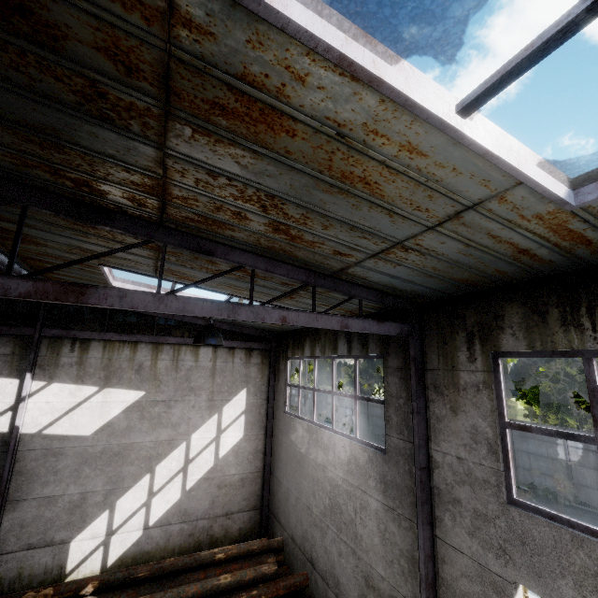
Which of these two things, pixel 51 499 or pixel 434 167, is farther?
pixel 51 499

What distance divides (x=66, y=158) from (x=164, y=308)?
1.88m

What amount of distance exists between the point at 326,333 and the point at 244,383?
4.80 m

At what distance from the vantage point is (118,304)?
371cm

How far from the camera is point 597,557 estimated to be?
3.30 metres

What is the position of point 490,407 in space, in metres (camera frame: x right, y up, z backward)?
(2.90, -1.65, -4.53)

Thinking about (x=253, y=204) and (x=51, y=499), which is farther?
(x=51, y=499)

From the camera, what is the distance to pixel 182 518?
1029 centimetres

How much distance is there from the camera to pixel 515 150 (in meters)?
2.29

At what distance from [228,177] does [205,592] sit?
859cm

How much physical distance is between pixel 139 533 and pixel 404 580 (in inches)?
338

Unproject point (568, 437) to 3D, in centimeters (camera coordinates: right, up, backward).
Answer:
(334, -172, -370)

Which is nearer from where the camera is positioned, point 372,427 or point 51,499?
point 51,499

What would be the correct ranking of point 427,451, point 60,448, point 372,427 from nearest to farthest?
1. point 427,451
2. point 60,448
3. point 372,427

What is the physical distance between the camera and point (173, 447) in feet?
34.6

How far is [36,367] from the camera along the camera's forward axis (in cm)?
934

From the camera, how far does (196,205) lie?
3479mm

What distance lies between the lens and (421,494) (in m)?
5.18

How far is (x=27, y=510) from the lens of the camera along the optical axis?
28.5ft

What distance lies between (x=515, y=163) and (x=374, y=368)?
3877 centimetres

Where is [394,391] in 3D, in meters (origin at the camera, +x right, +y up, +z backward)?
(2.02, -1.97, -6.32)

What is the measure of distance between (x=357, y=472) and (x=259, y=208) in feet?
21.6

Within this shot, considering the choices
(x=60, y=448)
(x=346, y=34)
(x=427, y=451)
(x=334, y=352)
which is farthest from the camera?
(x=60, y=448)
